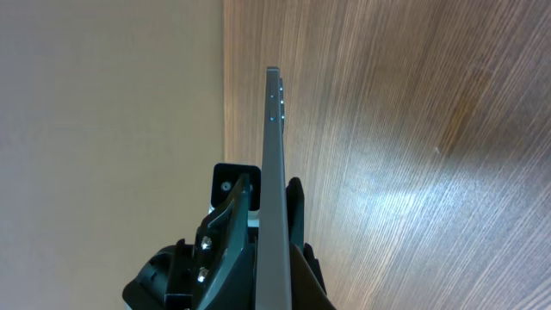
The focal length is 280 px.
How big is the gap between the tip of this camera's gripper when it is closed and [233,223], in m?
0.047

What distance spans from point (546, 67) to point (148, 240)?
0.646m

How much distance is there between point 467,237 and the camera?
30.4 centimetres

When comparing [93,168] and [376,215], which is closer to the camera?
[376,215]

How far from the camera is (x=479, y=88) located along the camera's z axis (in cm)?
25.4

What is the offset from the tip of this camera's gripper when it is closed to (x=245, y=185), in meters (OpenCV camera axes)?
(-0.014, -0.019, 0.049)

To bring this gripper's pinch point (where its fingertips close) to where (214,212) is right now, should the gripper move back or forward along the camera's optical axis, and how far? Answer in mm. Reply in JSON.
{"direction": "forward", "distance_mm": 82}

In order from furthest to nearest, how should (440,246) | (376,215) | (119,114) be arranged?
(119,114)
(376,215)
(440,246)

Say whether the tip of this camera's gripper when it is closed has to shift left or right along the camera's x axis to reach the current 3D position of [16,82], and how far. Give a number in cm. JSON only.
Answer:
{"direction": "left", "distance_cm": 30.2}

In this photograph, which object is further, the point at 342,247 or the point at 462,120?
the point at 342,247

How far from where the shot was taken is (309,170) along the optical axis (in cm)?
45.0

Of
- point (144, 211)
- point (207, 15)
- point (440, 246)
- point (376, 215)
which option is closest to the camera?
point (440, 246)

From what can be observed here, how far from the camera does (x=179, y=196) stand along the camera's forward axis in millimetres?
588

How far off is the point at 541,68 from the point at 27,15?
1.655 ft

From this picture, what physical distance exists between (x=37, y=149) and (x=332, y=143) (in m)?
0.401

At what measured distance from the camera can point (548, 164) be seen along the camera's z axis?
9.32 inches

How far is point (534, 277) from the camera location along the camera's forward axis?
0.893ft

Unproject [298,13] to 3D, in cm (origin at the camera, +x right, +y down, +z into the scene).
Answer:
(3.4, -18.6, 36.8)

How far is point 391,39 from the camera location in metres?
0.295

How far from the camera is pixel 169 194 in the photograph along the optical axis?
566 millimetres

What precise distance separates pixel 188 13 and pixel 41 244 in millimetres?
423

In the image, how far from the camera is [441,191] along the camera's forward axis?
1.015 feet

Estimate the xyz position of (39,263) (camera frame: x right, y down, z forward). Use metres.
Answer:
(-0.368, 0.172, 0.436)

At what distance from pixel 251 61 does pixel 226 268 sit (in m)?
0.387

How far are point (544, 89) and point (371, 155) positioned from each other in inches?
6.79

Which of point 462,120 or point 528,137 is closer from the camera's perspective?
point 528,137

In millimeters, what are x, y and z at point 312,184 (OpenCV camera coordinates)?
(65, 50, 454)
